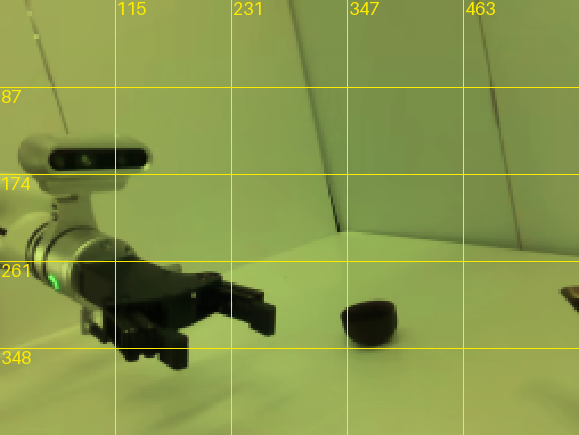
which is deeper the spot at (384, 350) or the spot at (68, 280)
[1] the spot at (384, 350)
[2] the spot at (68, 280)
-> [1] the spot at (384, 350)
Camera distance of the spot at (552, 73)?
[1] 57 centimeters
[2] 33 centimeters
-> [1] 57 centimeters
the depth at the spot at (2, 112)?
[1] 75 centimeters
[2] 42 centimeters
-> [1] 75 centimeters
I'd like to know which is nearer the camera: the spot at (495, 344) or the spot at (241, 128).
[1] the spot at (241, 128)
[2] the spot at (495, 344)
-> [2] the spot at (495, 344)
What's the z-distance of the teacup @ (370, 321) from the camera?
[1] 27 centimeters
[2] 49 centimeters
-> [2] 49 centimeters
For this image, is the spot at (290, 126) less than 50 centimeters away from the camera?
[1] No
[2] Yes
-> [1] No
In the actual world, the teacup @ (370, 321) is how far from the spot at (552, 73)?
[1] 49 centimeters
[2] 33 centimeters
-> [2] 33 centimeters
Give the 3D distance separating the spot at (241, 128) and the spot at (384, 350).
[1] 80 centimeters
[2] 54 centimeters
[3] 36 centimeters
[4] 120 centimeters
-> [2] 54 centimeters
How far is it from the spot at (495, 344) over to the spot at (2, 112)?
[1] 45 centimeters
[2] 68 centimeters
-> [2] 68 centimeters
